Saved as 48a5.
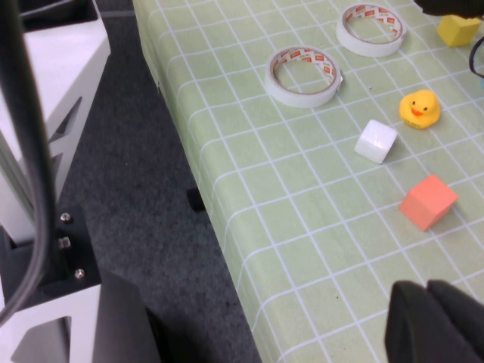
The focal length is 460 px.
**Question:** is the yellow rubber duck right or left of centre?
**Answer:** Right

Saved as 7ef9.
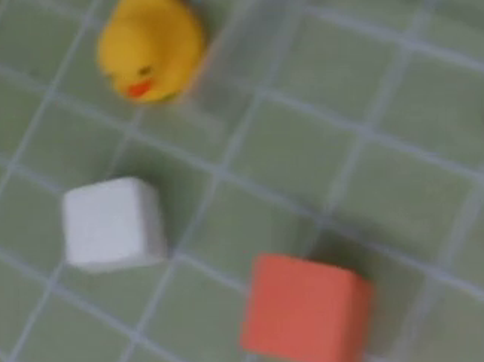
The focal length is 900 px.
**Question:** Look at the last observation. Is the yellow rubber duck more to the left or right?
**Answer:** Left

